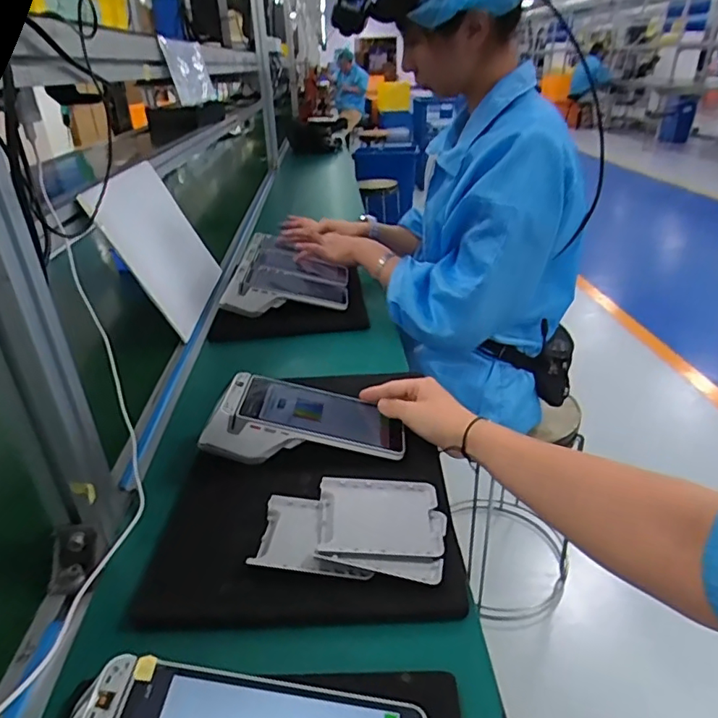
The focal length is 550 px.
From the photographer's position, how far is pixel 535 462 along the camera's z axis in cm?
44.3

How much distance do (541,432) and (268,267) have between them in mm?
604

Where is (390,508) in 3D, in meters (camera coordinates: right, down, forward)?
(0.027, 0.128, 0.465)

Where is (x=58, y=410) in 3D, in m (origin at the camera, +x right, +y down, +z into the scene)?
(-0.223, 0.038, 0.405)

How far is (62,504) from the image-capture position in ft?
1.48

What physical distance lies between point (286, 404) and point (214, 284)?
0.54m

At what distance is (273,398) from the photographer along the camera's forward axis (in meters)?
0.57

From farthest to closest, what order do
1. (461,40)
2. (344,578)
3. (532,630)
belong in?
(532,630) > (461,40) > (344,578)

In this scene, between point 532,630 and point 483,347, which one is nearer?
point 483,347

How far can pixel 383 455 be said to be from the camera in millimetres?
536

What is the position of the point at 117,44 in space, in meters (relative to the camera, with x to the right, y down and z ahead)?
(-0.342, -0.445, 0.772)

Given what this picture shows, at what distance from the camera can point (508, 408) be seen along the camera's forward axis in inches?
36.04

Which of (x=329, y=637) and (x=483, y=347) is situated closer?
(x=329, y=637)

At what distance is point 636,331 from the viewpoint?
7.917 ft

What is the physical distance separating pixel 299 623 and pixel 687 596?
10.14 inches

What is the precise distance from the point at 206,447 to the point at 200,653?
20.2cm

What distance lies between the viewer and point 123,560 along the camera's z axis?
18.63 inches

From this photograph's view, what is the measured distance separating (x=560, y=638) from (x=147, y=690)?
3.752 feet

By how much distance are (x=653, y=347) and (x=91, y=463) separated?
2380mm

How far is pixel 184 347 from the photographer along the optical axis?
2.698 ft

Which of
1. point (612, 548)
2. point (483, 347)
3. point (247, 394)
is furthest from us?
point (483, 347)

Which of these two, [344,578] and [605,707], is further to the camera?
[605,707]

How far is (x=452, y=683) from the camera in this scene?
0.35 meters
